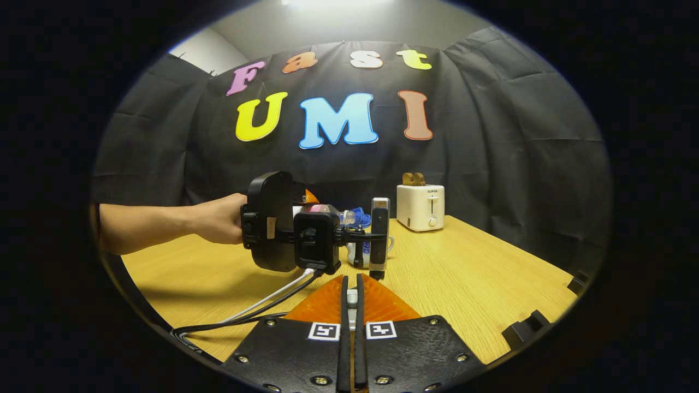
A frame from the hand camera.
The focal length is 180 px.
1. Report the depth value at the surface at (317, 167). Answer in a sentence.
The estimated depth of the surface at (317, 167) from the camera is 0.737 metres.
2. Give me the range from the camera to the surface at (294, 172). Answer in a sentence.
The distance between the lens and the surface at (294, 172) is 0.743 metres.
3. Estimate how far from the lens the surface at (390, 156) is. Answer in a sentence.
The surface at (390, 156) lies at roughly 0.721 metres from the camera.
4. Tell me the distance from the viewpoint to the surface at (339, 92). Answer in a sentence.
Along the camera's viewing axis, the surface at (339, 92) is 0.700 metres out.
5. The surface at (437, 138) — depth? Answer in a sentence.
The image puts the surface at (437, 138) at a depth of 0.703 metres.
